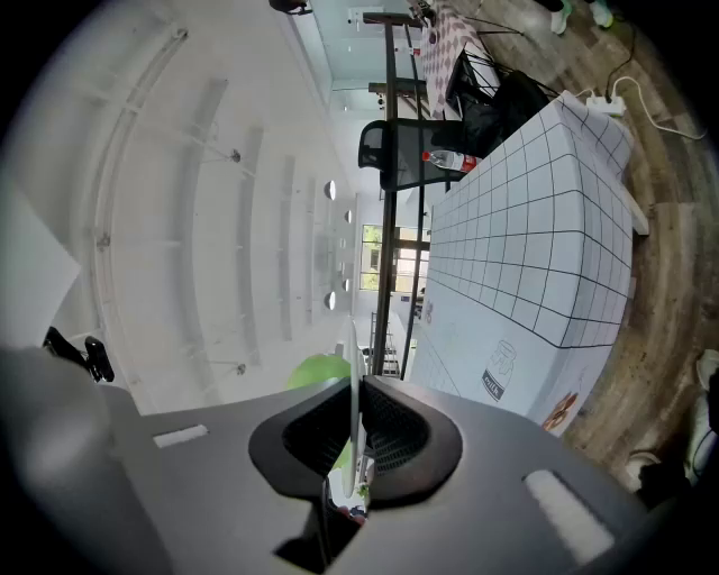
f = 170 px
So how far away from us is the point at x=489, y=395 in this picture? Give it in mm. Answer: 315 millimetres
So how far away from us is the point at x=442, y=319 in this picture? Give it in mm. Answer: 686 millimetres
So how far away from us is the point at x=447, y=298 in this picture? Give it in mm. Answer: 645 millimetres
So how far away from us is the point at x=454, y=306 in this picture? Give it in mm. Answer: 585 millimetres
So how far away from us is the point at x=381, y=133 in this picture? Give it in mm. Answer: 740 millimetres
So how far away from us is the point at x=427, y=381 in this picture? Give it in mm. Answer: 749 millimetres
